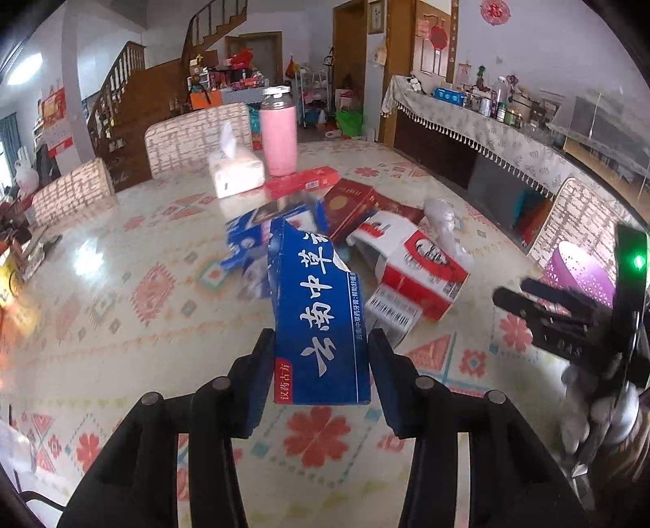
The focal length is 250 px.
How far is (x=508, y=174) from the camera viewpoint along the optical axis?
127.4 cm

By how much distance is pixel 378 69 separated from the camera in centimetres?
209.6

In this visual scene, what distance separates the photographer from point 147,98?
7.112ft

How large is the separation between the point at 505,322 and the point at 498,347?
0.042 metres

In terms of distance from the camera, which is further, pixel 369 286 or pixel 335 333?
pixel 369 286

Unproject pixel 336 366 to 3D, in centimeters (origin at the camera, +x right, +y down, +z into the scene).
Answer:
(0.6, 4.4, 10.8)

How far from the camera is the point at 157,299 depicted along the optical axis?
0.867ft

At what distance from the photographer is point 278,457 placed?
0.514ft

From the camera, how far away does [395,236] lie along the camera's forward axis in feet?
0.840

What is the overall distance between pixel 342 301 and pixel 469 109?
140.9cm

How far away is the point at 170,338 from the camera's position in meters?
0.229

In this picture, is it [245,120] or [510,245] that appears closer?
[510,245]

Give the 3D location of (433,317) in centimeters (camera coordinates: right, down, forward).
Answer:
(11.4, 4.9, 23.9)

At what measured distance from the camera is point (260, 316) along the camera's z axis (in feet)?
0.836

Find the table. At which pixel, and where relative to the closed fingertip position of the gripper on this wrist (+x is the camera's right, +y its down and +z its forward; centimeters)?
[122,309], offset (-26.8, 1.7, 12.0)

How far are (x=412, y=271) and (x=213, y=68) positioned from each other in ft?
11.144

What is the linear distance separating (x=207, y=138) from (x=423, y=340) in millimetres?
942

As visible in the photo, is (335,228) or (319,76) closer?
(335,228)

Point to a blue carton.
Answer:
(314, 312)
